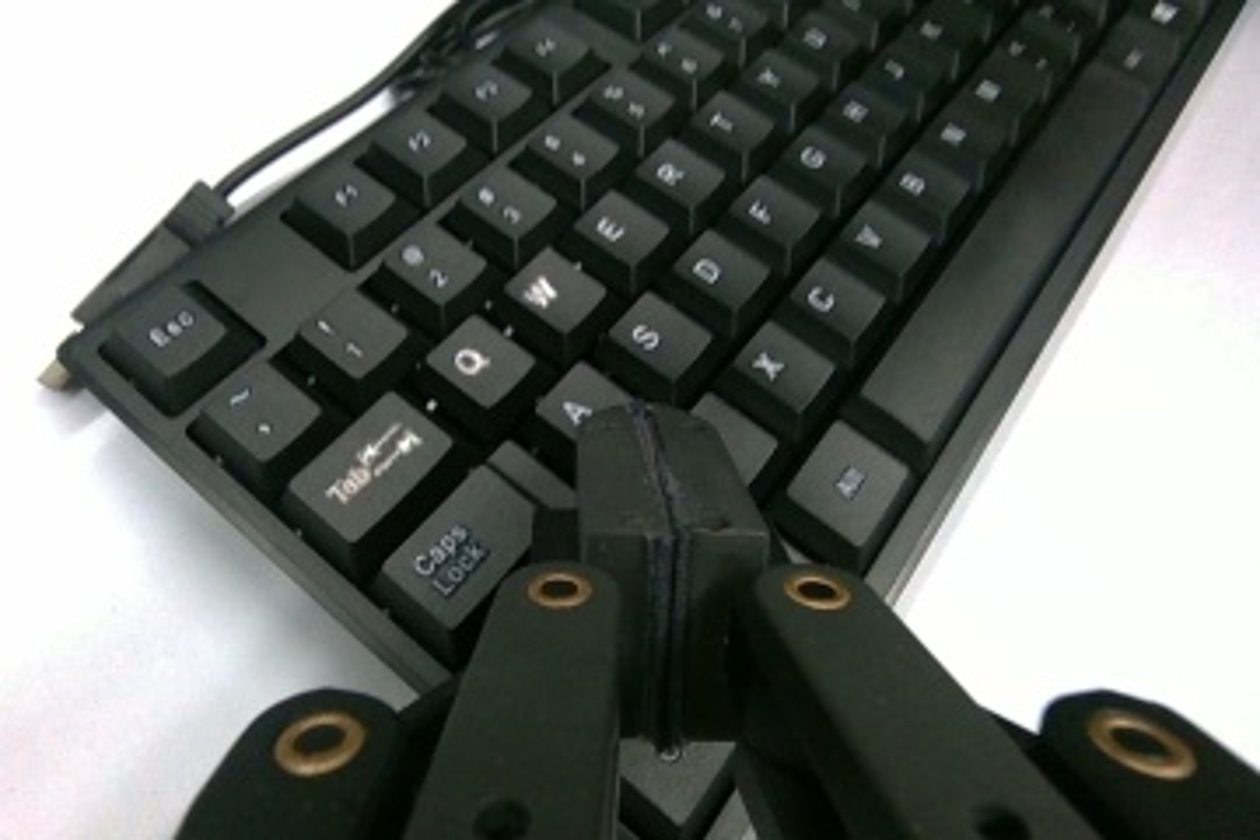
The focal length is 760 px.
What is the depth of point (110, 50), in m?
0.18
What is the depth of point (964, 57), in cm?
17.4
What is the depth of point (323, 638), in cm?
12.2
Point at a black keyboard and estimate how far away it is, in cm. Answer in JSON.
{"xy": [747, 211], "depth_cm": 14.4}
